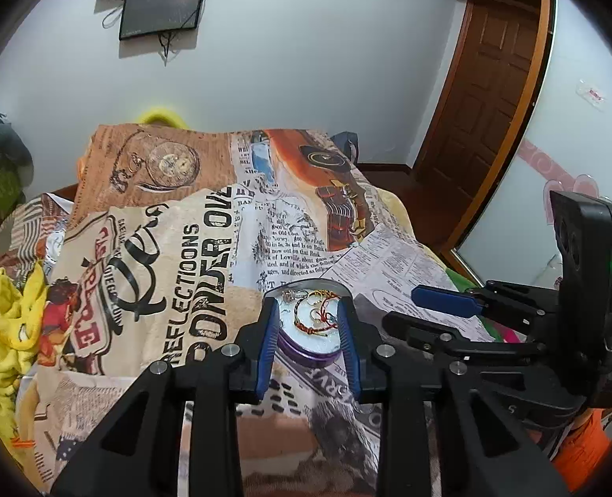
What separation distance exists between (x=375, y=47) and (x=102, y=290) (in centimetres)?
180.3

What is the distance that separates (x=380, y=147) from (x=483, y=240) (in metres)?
1.187

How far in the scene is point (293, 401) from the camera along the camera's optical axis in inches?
7.52

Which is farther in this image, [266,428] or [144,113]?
[144,113]

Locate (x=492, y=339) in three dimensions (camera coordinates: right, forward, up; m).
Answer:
(0.279, 0.266, -0.139)

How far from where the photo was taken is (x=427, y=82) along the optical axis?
4.878 ft

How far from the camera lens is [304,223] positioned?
1.256 feet

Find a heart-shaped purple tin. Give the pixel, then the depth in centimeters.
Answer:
(305, 349), 21.6 centimeters

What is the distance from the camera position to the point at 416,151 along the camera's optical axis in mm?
1962

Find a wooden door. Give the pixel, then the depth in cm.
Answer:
(486, 100), 116.8 cm

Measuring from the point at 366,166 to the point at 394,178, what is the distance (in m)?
0.301

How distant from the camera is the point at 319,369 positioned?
233mm

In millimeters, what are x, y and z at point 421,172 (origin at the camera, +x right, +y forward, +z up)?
(1050, 1965, 687)

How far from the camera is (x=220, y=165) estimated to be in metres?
0.526

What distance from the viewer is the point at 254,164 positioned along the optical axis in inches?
24.98

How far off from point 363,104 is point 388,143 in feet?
1.618

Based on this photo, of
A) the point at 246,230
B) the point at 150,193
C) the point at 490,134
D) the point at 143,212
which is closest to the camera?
the point at 246,230

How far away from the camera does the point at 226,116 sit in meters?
1.172

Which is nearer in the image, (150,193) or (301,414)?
(301,414)
